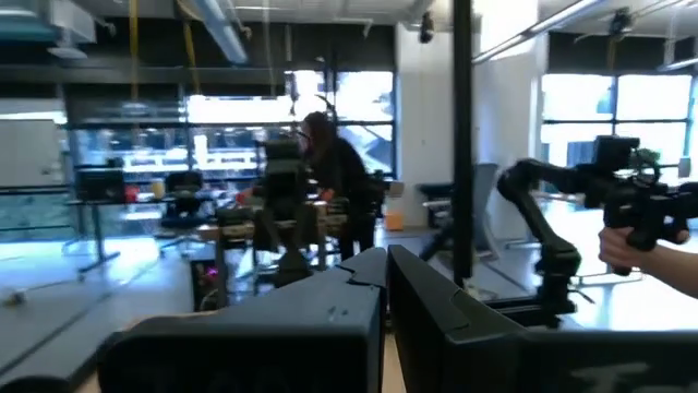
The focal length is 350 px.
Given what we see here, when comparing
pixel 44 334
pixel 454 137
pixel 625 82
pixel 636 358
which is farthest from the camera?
pixel 625 82

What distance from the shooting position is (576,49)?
463.0cm

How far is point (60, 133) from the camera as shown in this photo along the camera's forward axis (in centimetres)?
399.6

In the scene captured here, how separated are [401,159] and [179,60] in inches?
119.08

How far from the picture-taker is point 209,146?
4250 millimetres

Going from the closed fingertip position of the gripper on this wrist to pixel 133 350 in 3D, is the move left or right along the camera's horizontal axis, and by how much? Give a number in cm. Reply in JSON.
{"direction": "left", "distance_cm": 3.2}

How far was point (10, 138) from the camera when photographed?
389.1 cm

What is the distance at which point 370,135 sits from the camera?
4.824 meters

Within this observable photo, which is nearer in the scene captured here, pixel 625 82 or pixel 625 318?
pixel 625 318

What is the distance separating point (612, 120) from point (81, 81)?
6.583 m

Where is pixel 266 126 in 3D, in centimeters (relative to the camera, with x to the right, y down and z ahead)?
(-106.6, -91.5, 437.4)

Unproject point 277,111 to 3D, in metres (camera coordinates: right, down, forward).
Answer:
(-0.932, -1.091, 4.377)

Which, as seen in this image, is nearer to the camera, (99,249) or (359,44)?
(99,249)

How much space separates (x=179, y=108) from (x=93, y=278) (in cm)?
208.6

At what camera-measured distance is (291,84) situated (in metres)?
4.475

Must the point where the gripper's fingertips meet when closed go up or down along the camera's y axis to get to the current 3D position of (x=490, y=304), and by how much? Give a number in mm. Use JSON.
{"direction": "down", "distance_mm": 231}

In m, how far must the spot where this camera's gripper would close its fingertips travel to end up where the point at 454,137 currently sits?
0.688

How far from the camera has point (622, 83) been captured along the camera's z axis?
14.936ft

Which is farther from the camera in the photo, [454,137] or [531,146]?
[531,146]

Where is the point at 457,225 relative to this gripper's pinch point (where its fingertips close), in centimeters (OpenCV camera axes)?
(21.6, 3.6, 65.3)

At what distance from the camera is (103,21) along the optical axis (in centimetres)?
403.6

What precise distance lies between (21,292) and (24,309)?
400mm

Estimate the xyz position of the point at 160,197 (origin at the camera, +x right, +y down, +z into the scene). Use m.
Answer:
(-2.055, -0.031, 3.763)

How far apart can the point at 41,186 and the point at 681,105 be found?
7.893 meters

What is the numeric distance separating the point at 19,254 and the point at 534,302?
209.38 inches

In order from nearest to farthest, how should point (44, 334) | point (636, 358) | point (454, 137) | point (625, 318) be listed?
point (636, 358) < point (454, 137) < point (44, 334) < point (625, 318)

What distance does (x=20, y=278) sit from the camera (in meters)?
3.387
